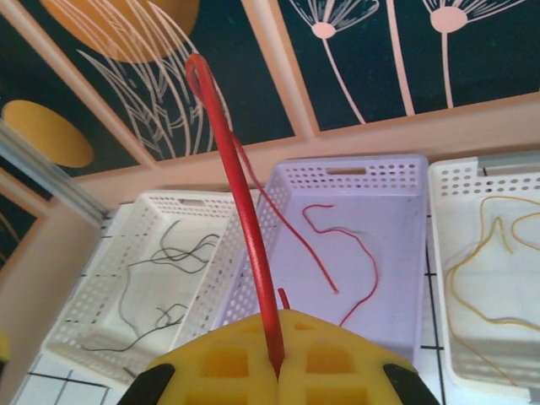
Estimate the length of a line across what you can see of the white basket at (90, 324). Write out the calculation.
True span ~ 33.9 cm
Edges: (98, 377), (219, 193)
Apparent span = sqrt((219 - 98)**2 + (377 - 193)**2) = 220 px
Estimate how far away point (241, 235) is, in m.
0.61
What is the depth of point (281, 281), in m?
0.54
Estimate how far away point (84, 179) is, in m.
0.79
